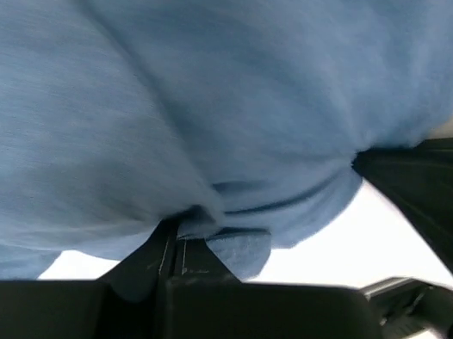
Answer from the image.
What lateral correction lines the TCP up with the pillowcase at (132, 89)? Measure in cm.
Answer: Left: 1.5 cm
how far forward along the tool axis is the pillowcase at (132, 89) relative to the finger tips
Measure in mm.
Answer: Roughly 19 mm
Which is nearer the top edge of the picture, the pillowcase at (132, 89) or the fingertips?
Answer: The pillowcase at (132, 89)
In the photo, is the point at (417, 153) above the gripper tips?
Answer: Yes
